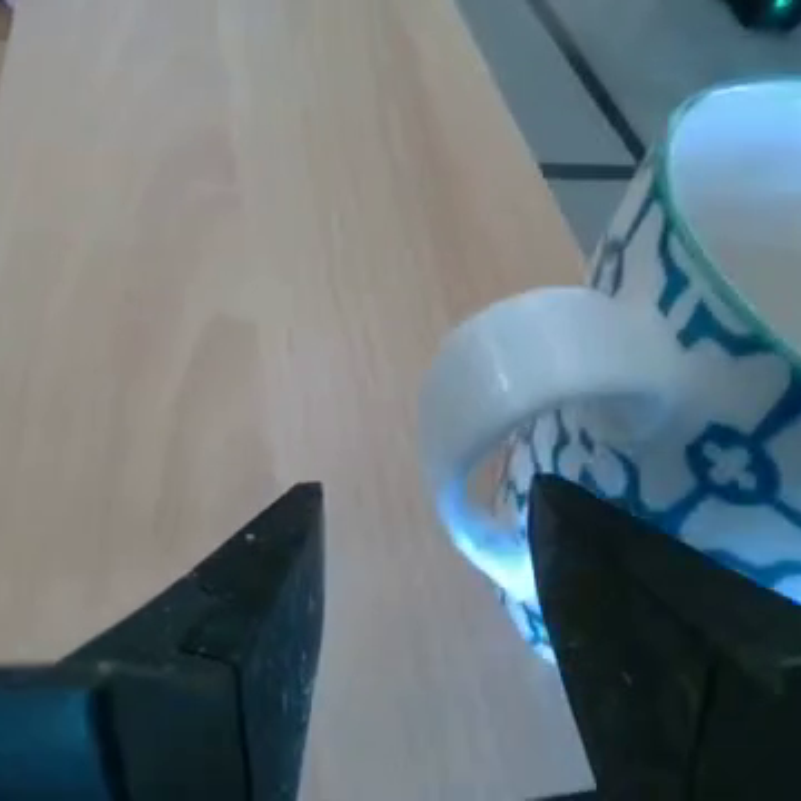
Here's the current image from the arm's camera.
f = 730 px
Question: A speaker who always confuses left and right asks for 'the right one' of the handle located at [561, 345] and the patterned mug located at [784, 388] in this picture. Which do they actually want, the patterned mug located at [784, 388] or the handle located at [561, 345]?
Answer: the handle

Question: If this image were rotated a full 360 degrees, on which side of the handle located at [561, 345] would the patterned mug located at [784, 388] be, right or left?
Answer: right

